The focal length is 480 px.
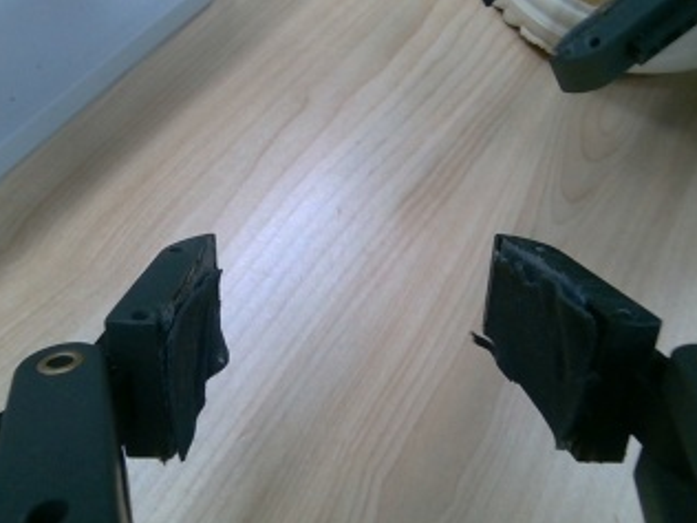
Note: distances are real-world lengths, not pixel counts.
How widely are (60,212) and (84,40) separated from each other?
0.292 feet

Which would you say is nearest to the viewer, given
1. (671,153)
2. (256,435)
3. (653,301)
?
(256,435)

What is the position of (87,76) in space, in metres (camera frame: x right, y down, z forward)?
(-0.118, -0.084, 0.207)

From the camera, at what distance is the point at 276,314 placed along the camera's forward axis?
0.605 feet

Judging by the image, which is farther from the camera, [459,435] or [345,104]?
[345,104]

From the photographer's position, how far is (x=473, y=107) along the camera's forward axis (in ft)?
0.82

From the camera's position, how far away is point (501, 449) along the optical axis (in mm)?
177

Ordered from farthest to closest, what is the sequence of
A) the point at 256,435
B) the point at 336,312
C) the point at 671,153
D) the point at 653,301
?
the point at 671,153 > the point at 653,301 > the point at 336,312 > the point at 256,435

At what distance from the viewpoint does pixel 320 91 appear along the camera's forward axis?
23.7 cm

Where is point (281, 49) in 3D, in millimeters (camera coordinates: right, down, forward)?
(-35, -110, 246)

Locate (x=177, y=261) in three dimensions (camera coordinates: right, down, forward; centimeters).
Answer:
(-3.2, 0.0, 8.8)

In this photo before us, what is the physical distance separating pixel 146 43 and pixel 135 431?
214 millimetres

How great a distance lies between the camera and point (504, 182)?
0.23 meters

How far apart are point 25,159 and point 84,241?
0.166 feet

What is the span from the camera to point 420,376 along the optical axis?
0.602 feet

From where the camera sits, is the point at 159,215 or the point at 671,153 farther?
the point at 671,153

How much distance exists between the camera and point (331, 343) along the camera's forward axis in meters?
0.18

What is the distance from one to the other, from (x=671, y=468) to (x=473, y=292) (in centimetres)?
13.7

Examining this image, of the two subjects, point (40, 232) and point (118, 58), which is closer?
point (40, 232)

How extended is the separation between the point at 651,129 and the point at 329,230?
18.3cm

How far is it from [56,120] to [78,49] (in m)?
0.04

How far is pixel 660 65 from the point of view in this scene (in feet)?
0.85

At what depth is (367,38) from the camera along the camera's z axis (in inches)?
10.20
